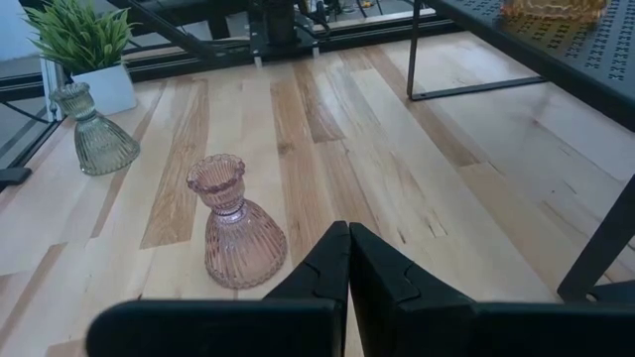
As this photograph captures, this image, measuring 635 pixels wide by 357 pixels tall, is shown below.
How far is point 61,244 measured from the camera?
29.4 centimetres

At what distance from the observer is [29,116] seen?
49.0 centimetres

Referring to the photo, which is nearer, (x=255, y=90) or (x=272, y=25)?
(x=255, y=90)

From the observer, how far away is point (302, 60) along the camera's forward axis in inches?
22.43

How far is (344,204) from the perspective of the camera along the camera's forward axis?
30.0cm

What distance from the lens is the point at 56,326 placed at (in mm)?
233

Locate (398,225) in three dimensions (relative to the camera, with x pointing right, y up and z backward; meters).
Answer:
(0.068, -0.039, -0.276)

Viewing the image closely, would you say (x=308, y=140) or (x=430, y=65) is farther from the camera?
(x=430, y=65)

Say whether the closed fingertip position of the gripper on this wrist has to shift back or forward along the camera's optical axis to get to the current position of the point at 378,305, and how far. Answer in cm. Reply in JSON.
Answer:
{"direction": "back", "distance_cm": 4.2}

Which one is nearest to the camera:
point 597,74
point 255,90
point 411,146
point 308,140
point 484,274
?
point 597,74

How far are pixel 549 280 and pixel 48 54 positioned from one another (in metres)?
0.608

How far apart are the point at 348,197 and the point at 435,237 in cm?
8.5

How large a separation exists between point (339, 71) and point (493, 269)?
0.383 meters

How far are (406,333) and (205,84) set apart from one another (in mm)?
549

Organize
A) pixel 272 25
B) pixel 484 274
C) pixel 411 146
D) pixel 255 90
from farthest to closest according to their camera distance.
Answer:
pixel 272 25
pixel 255 90
pixel 411 146
pixel 484 274

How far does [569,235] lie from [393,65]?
36.1cm

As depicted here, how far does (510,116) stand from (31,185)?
56.3cm

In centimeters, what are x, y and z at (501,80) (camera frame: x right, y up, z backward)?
(25.8, 13.9, -45.2)

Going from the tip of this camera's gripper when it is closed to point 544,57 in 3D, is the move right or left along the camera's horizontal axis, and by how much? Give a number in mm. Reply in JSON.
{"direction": "right", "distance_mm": 125}

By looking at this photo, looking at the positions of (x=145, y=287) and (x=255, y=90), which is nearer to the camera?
(x=145, y=287)

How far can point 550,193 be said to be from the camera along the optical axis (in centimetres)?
28.6

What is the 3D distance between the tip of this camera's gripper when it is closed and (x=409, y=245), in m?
0.166

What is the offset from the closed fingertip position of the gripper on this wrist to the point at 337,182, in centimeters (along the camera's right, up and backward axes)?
(0.9, 1.5, -21.5)

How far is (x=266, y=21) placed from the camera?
0.563m

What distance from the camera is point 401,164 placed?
1.102ft

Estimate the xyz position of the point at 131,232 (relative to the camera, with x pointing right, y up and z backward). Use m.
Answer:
(-0.173, -0.049, -0.297)

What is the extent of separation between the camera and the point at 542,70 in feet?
0.637
